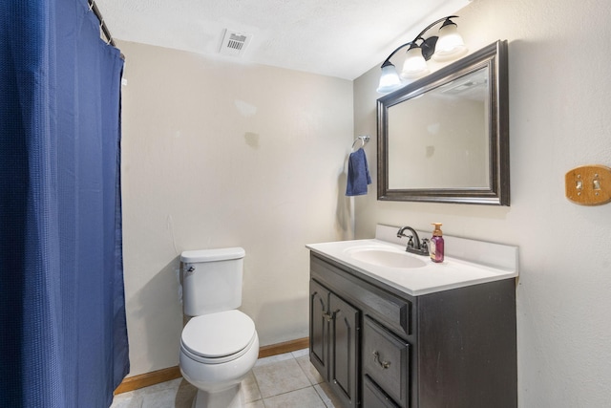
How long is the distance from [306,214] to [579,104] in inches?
63.0

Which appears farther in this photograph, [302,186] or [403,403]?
[302,186]

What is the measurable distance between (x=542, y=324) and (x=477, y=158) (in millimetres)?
727

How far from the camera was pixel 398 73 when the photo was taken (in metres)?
1.81

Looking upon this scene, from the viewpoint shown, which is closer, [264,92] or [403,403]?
[403,403]

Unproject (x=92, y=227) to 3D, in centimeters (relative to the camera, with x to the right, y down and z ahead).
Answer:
(-85, 10, 111)

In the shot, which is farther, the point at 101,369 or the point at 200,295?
the point at 200,295

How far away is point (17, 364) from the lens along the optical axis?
1.96 ft

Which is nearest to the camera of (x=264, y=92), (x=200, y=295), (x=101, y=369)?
(x=101, y=369)

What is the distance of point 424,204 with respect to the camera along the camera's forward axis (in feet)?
5.38

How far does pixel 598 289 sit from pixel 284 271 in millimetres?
1671

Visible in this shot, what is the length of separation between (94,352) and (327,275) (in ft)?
3.55

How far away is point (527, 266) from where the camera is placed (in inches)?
44.4

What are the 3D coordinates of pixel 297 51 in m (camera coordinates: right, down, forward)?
(-0.05, -1.02, 1.86)

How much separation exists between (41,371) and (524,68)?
1.81m

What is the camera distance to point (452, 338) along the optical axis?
40.5 inches

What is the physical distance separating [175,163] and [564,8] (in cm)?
202

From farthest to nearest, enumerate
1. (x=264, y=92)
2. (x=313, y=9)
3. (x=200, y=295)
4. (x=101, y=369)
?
(x=264, y=92) > (x=200, y=295) > (x=313, y=9) > (x=101, y=369)

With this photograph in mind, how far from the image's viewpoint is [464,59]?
1334 mm

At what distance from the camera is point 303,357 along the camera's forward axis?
6.78 ft

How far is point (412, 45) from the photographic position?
154 cm

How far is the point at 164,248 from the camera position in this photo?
181 centimetres

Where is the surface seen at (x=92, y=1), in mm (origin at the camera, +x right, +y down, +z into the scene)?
(-879, -833, 1147)
